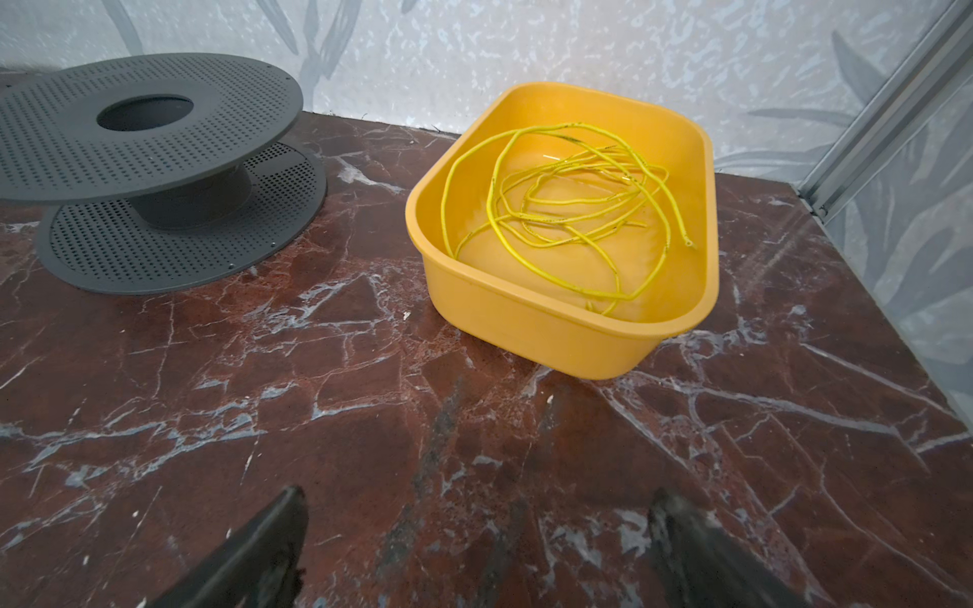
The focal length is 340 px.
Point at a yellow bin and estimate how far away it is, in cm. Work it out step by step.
Pixel: (494, 298)
Edge pixels: (413, 189), (717, 267)
Size in the image = √((717 - 413)² + (267 - 189)²) = 314 px
True size ≈ 16.5 cm
Distance from the camera = focal length × true size / size in the image = 340 × 16.5 / 314 = 17.9 cm
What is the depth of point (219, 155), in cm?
20.3
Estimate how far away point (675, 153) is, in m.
0.283
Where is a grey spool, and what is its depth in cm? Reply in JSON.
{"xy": [143, 142], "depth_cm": 20.8}
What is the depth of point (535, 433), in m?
0.184
